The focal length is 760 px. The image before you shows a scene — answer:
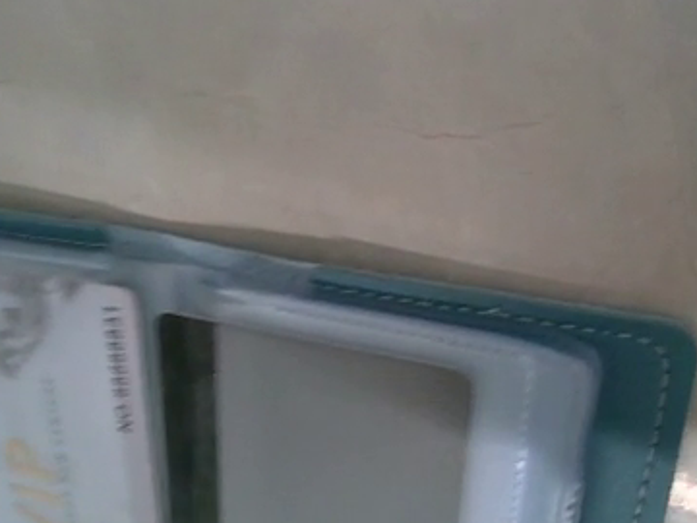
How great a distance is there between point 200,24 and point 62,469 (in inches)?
3.46

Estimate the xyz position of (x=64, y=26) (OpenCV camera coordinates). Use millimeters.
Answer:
(-47, -39, 134)

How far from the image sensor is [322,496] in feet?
0.408

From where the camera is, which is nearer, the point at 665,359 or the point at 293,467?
the point at 665,359

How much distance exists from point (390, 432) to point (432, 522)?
1.6cm

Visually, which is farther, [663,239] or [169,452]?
[169,452]

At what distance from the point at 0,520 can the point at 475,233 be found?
121 mm

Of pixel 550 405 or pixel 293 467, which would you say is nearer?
pixel 550 405

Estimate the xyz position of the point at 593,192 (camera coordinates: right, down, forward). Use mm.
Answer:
(33, -9, 103)

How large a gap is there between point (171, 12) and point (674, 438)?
0.325ft

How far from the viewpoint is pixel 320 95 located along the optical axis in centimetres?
11.7

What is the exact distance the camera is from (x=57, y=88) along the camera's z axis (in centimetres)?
13.8

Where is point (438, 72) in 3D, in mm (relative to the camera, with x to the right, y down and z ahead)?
(13, -26, 108)

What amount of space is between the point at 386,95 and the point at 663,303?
49 mm

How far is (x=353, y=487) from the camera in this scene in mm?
121

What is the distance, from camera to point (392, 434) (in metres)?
0.116

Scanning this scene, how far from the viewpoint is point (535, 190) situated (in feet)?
0.349

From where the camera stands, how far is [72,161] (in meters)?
0.141

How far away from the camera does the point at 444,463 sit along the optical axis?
0.370 feet

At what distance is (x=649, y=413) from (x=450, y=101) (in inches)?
2.04

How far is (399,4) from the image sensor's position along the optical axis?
4.25 inches
